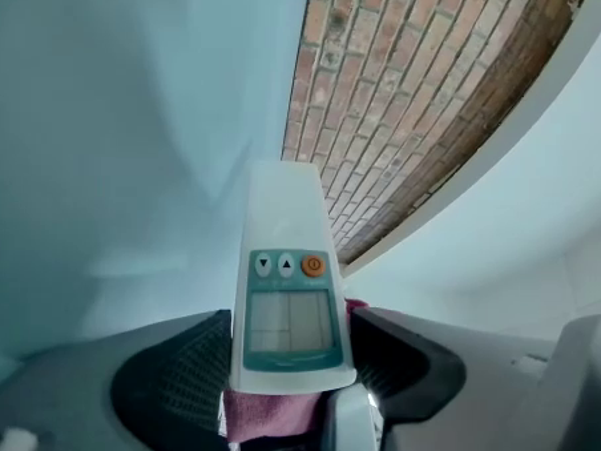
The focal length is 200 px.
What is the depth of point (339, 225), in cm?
111.5
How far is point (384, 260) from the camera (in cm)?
114.0
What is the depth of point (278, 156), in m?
0.652
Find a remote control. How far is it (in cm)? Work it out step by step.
Pixel: (286, 289)
Edge pixels: (238, 278), (341, 278)
Size in the image = 341 − 238 = 103 px
True size ≈ 5.0 cm
Distance from the camera = focal length × true size / size in the image = 200 × 5.0 / 103 = 9.7 cm
